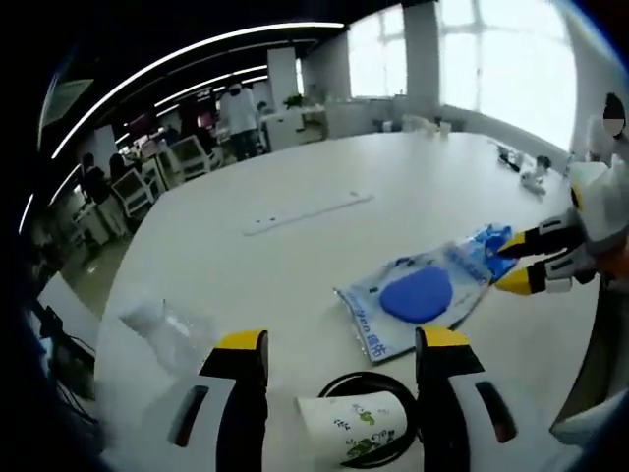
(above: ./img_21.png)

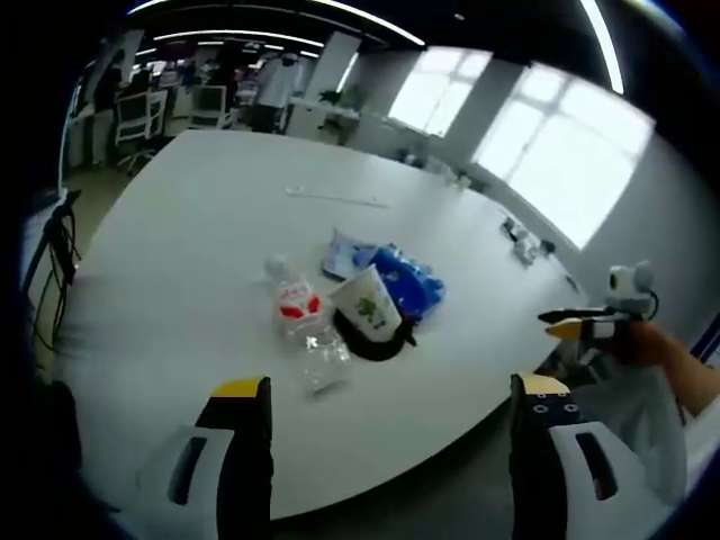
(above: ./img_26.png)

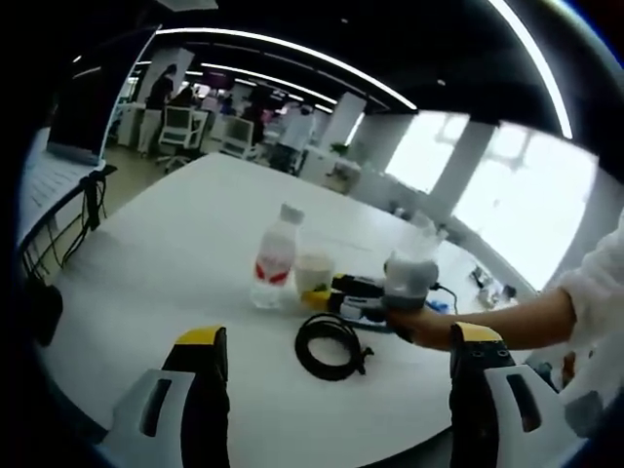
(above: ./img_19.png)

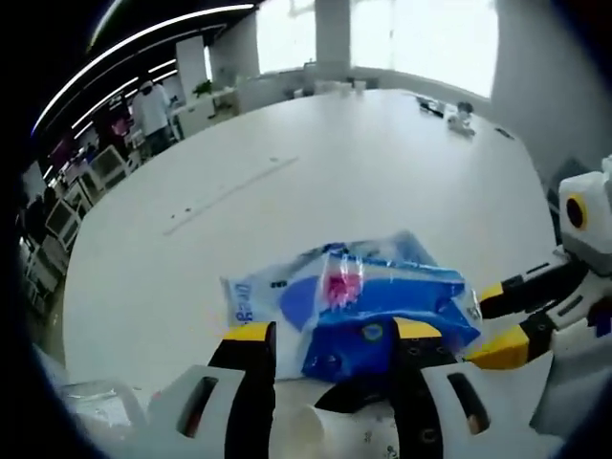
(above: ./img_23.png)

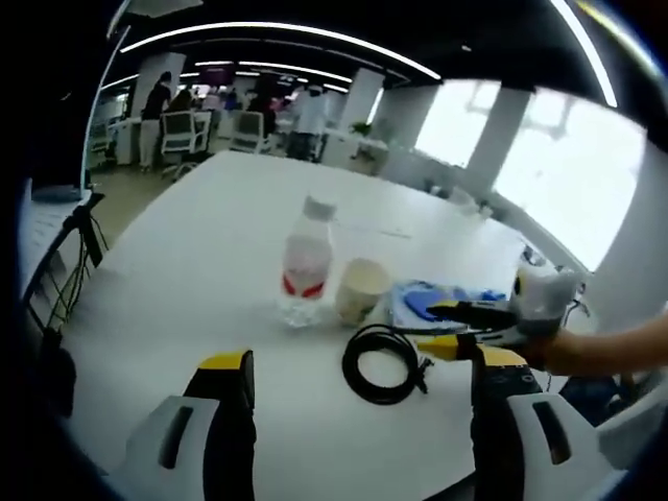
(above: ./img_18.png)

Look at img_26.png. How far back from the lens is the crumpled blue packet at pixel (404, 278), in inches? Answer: 15
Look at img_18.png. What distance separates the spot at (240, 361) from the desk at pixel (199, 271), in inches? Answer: 11
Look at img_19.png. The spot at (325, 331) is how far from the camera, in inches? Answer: 13
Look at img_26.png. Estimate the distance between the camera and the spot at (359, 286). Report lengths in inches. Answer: 11
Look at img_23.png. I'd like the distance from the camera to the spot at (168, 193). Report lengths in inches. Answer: 14
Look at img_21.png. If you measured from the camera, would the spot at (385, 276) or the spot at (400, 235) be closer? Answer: spot at (385, 276)
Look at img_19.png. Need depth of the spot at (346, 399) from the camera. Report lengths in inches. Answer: 9
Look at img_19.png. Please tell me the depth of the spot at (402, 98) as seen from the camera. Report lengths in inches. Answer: 147
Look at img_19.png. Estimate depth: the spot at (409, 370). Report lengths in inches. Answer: 12
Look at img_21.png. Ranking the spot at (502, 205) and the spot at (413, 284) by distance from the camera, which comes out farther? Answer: spot at (502, 205)
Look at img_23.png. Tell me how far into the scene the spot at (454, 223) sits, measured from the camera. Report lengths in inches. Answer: 10
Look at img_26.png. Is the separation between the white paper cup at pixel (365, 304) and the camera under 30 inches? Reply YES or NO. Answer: YES.
